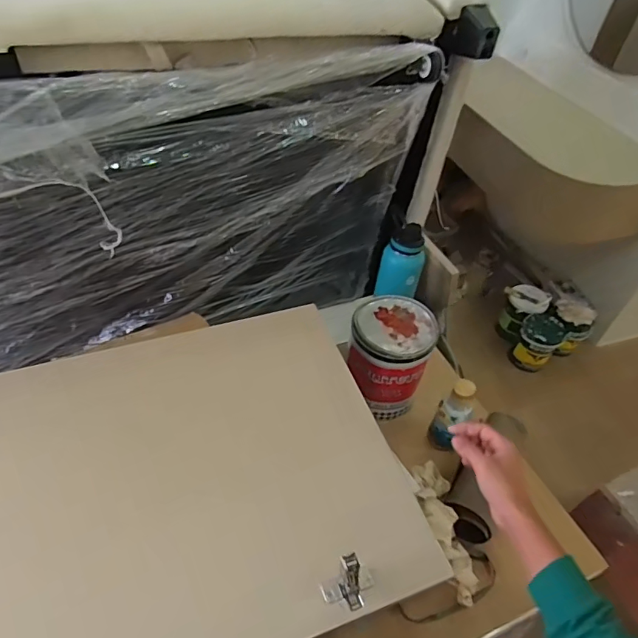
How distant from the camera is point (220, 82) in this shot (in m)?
0.72

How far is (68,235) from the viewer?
79.2cm

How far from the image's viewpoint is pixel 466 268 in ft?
7.69

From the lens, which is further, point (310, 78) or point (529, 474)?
point (529, 474)

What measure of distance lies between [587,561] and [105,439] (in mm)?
905

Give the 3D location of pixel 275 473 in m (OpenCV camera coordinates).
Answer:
(-0.086, 0.305, 0.938)

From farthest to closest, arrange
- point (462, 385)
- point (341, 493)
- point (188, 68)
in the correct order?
point (341, 493), point (462, 385), point (188, 68)

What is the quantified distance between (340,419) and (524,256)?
201.4cm

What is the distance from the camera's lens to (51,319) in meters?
0.93

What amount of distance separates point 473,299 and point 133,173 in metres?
1.90

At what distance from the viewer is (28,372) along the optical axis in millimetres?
816

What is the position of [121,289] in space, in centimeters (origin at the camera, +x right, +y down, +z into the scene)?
(-38.7, -5.8, 93.2)

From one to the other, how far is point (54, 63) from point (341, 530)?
907 millimetres

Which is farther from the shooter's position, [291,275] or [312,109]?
[291,275]

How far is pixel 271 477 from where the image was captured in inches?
36.87

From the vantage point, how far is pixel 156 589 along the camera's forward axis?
0.82 meters

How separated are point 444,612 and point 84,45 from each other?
3.307ft

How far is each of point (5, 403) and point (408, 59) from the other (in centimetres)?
85.6

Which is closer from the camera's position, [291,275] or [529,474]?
[529,474]

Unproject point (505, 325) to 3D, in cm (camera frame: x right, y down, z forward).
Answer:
(84.6, 3.2, 216.2)

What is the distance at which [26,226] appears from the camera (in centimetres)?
75.5

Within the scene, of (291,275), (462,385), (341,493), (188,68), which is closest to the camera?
(188,68)

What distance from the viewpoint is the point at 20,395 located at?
31.44 inches
